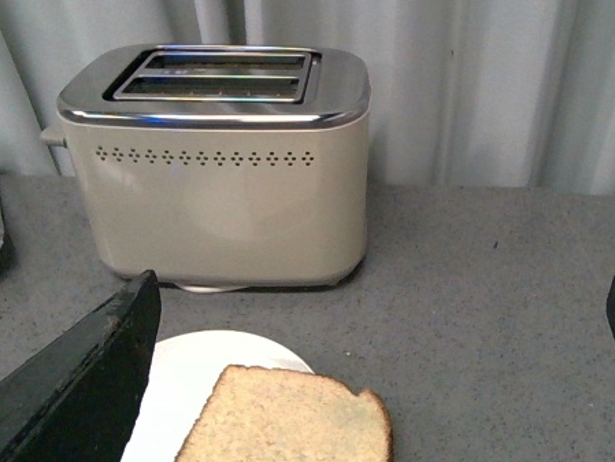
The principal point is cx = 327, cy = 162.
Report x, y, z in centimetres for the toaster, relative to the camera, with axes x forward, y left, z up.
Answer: (41.5, 8.2, 0.5)
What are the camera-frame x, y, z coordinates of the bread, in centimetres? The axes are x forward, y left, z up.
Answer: (36.0, 3.5, -17.5)
